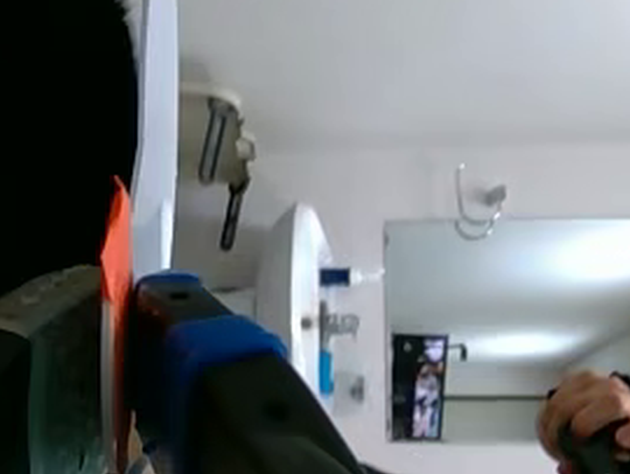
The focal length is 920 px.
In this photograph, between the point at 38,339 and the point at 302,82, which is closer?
the point at 38,339

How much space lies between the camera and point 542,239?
2.588 metres

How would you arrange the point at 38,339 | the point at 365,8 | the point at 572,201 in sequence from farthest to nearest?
the point at 572,201
the point at 365,8
the point at 38,339

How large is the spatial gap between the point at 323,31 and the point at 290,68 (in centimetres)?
17.5

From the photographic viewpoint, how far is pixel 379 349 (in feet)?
8.167

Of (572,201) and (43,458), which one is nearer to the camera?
(43,458)

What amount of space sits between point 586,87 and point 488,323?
745mm

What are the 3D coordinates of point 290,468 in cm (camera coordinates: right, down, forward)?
(-0.2, 2.0, 7.9)

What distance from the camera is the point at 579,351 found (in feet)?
8.757

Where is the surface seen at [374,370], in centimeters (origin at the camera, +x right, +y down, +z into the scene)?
(15.5, 36.0, 248.3)

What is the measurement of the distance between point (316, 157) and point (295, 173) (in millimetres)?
75

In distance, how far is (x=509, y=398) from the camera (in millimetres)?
2656

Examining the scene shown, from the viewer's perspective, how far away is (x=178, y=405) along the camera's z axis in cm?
9.8

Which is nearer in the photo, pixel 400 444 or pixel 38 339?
pixel 38 339

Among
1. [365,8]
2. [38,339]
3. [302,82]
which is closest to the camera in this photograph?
[38,339]

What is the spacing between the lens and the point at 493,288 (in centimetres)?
263.8

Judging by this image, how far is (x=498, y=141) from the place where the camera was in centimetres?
253.0

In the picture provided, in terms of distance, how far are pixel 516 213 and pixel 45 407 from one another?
2.502m

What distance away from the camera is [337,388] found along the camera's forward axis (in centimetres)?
248.2

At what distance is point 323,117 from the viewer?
2.413 m

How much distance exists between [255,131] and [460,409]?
979 mm

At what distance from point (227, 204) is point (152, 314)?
8.138 feet

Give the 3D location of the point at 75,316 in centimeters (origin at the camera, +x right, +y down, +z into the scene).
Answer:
(-2.9, 0.9, 10.6)
